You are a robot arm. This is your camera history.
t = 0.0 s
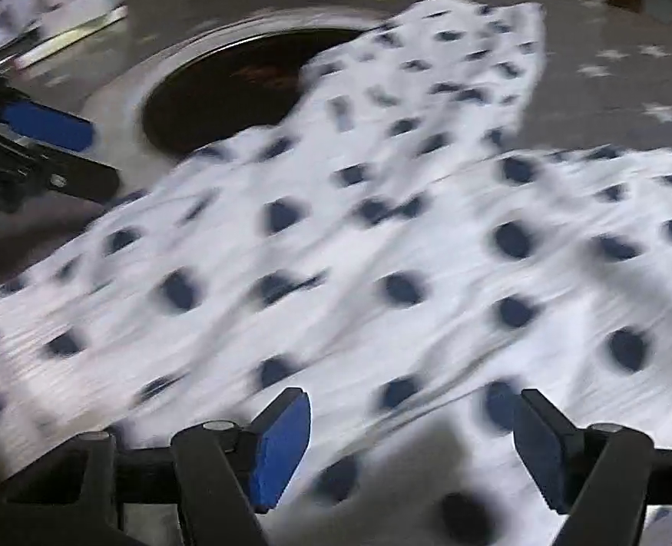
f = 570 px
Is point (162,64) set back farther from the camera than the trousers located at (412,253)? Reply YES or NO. YES
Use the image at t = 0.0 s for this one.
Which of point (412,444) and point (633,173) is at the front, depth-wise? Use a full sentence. In the comparison between point (412,444) and point (633,173), the closer to the camera is point (412,444).
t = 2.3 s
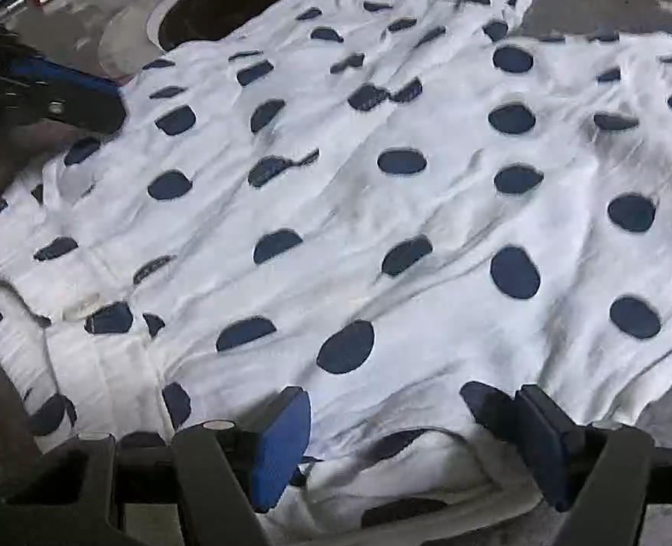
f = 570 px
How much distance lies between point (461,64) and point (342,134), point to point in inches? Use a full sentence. The estimated distance from point (342,134) to point (461,64) is 3.1 inches.
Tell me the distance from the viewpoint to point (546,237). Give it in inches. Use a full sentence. From the lens, point (546,237) is about 7.9 inches away.
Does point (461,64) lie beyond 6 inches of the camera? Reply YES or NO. YES
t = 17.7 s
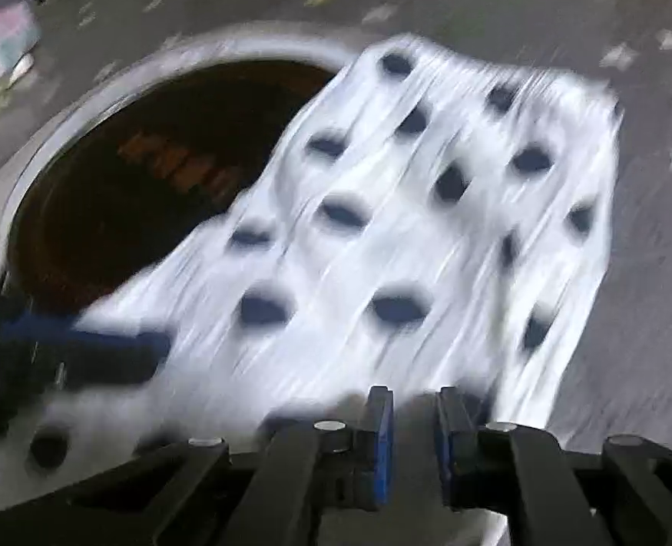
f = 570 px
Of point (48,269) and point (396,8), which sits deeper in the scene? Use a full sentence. Out of point (48,269) and point (396,8), the one further from the camera is point (396,8).
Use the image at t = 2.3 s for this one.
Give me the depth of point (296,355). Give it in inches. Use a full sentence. The camera is separated from point (296,355) by 7.2 inches.
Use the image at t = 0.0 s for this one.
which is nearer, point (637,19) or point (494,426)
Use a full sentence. Of point (494,426) and point (637,19), the one nearer the lens is point (494,426).
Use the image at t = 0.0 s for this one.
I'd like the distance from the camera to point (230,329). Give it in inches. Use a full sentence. Looking through the camera, point (230,329) is about 9.0 inches away.
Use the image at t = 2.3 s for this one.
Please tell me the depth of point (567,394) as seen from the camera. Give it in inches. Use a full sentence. The distance between the lens and point (567,394) is 6.4 inches.
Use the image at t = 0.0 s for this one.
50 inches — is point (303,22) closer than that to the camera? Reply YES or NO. YES
